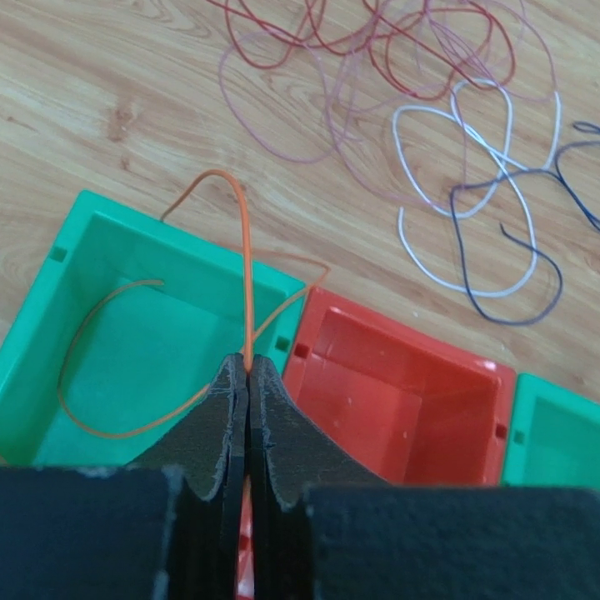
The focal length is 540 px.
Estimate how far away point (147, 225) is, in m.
0.259
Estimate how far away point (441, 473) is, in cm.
30.0
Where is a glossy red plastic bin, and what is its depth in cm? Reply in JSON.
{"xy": [407, 398], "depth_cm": 34.8}
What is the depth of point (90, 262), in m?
0.277
